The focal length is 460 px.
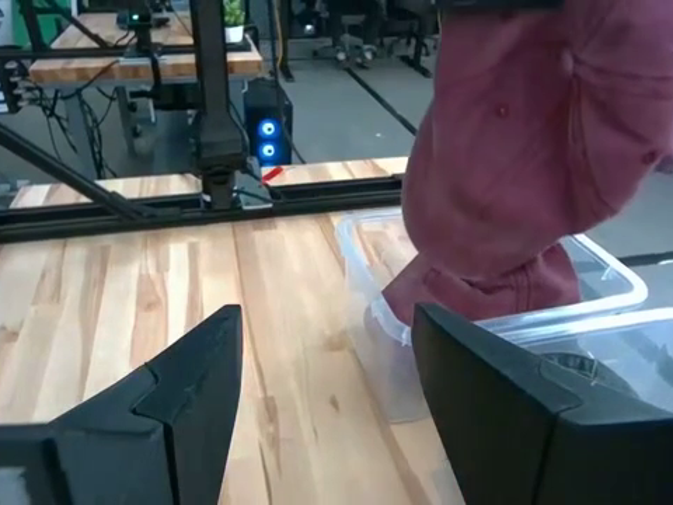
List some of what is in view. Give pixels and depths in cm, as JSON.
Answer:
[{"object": "pink hat", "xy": [534, 169], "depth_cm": 31.8}]

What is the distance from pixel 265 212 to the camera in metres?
0.75

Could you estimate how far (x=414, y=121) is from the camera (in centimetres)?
347.8

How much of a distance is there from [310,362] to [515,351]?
1.504ft

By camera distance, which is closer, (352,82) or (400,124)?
(400,124)

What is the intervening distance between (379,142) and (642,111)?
2953mm

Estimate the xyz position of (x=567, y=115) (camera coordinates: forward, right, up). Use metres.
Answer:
(0.299, 0.144, 0.086)

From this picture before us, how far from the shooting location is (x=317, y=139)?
313.2 centimetres

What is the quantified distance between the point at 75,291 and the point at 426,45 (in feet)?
16.63

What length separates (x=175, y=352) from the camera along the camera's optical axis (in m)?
0.08

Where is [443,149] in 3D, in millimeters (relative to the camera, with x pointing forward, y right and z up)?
(332, 75, 73)

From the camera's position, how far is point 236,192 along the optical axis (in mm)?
755

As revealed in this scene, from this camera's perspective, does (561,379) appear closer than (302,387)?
Yes

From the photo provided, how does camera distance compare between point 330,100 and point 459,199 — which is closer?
point 459,199

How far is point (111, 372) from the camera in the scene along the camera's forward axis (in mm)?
485

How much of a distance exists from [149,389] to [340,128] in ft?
11.10

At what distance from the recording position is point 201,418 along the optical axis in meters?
0.07

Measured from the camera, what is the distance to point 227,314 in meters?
0.10
